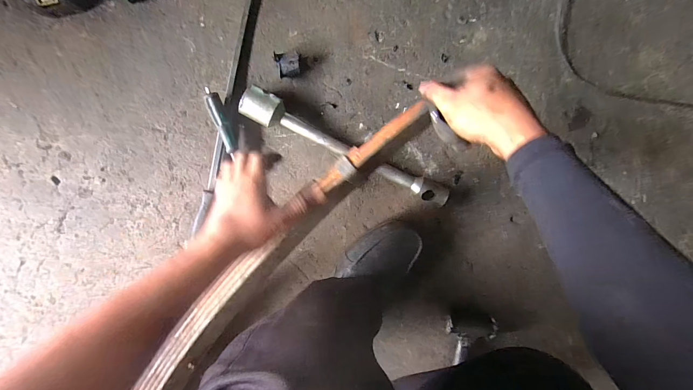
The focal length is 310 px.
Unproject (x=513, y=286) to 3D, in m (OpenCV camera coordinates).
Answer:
(0.332, 0.182, 0.625)

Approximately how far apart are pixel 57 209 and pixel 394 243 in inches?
23.79

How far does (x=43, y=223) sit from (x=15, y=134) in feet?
0.53

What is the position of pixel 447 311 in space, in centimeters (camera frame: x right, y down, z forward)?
(19.9, 22.9, 61.7)

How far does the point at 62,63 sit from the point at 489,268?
2.860ft

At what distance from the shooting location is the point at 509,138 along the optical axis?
307mm

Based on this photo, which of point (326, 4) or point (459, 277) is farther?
point (459, 277)

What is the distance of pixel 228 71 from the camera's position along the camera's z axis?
56.7cm

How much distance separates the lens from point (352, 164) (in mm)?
421

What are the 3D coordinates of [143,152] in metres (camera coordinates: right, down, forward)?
(-0.365, -0.076, 0.565)

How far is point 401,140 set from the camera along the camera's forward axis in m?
0.43

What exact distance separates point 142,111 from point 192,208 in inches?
7.67

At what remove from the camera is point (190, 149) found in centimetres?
57.4

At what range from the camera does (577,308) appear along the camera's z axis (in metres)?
0.29

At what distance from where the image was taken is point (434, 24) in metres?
0.58

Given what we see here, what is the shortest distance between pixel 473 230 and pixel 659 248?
0.38 meters

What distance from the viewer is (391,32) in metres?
0.58

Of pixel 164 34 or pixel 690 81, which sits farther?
pixel 690 81

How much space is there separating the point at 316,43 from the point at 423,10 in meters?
0.21

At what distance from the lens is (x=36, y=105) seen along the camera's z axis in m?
0.55
